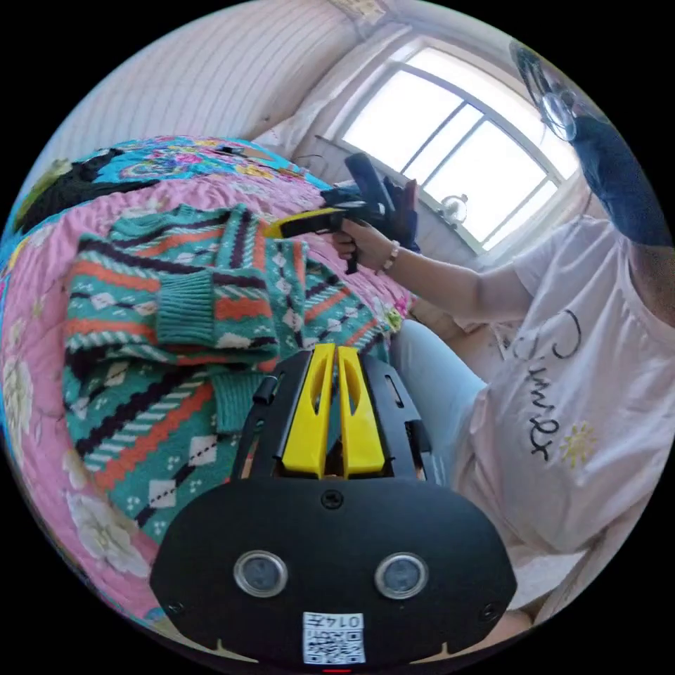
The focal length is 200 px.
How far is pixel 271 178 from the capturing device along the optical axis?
2.633 ft

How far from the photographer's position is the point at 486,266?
4.535 ft

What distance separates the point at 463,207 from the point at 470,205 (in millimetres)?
111

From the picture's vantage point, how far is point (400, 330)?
66.3 centimetres

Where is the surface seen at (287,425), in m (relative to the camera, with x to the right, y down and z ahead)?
(-0.021, 0.032, 0.072)

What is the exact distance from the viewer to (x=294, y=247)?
433 mm

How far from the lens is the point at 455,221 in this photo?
1.44 meters

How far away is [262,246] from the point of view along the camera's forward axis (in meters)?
0.40

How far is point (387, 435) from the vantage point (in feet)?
0.23

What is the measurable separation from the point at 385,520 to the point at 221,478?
22.6cm

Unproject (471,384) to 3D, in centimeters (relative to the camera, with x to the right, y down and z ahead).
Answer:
(32.3, 9.9, 41.9)

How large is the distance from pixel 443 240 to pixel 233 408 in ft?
6.71

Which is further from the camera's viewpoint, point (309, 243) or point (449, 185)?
point (449, 185)

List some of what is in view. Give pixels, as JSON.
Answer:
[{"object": "white T-shirt", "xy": [563, 393]}, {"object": "window", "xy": [451, 155]}]

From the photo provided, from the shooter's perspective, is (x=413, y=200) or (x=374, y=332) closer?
(x=374, y=332)

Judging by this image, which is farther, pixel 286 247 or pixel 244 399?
pixel 286 247

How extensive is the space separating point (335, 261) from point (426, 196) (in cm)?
168.9

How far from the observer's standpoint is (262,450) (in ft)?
0.20
